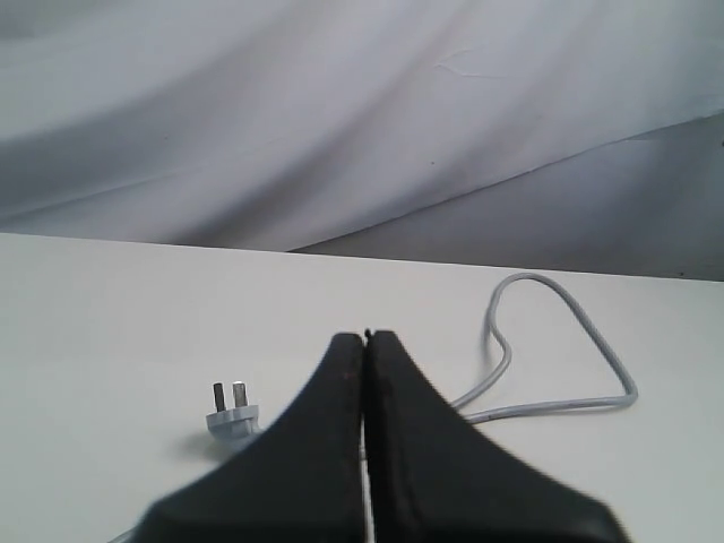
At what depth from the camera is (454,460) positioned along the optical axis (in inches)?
2.68

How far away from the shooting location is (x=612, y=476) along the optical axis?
0.405 metres

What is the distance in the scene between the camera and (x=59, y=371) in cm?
46.4

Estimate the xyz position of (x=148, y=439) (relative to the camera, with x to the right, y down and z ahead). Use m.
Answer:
(-0.150, 0.138, 0.401)

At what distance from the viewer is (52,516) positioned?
337 mm

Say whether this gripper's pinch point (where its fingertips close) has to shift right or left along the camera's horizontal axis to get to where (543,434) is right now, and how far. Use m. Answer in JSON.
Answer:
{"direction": "right", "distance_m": 0.143}

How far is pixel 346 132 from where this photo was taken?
0.901 metres

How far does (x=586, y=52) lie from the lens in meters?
0.896

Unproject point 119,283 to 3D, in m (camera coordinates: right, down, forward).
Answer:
(-0.262, 0.040, 0.612)

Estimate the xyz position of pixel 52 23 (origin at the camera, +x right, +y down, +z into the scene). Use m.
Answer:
(-0.437, -0.318, 0.801)

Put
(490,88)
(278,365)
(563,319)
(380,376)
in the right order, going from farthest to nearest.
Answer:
(490,88) → (563,319) → (278,365) → (380,376)

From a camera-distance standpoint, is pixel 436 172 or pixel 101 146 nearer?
pixel 101 146

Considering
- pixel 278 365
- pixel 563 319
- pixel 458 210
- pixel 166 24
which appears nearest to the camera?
pixel 278 365

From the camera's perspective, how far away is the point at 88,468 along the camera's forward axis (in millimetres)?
373

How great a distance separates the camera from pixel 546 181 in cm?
97.8

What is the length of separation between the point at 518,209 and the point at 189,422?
73.4cm

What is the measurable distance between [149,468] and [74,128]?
2.115 ft

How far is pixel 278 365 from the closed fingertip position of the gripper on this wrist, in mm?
387

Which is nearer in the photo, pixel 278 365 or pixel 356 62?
pixel 278 365

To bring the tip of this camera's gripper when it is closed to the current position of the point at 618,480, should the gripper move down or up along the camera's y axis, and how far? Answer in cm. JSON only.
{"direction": "down", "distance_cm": 13.5}

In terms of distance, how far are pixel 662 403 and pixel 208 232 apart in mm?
702

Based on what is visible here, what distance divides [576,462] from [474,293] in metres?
0.263

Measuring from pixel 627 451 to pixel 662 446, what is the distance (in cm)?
3.3

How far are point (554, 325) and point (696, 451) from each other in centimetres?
18.9

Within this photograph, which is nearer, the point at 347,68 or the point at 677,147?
the point at 347,68

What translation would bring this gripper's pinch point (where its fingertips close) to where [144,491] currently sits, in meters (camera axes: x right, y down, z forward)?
(-0.139, 0.125, 0.240)

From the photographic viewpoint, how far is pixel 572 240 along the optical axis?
103.3 centimetres
